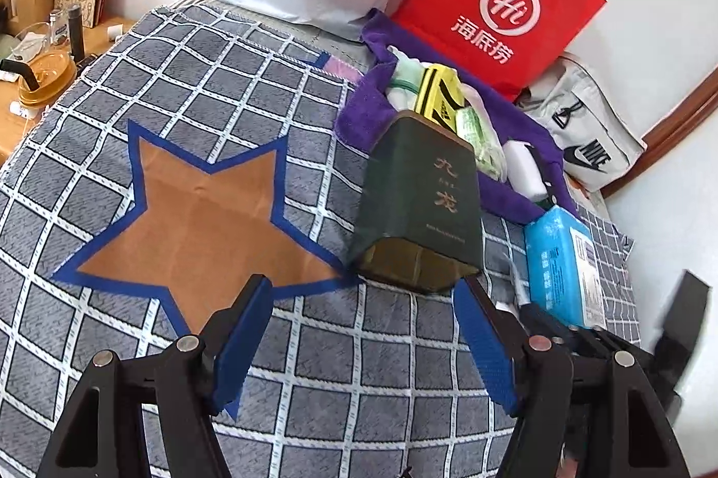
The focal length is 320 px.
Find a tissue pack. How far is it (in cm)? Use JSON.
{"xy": [562, 268], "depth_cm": 26.9}
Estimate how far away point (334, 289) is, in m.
0.205
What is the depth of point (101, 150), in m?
0.162
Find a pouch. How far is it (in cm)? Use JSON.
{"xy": [438, 93], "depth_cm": 32.2}
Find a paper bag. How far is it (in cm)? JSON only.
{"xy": [498, 0], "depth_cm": 32.8}
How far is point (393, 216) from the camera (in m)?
0.184
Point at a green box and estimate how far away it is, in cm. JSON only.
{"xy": [420, 201], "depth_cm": 19.6}
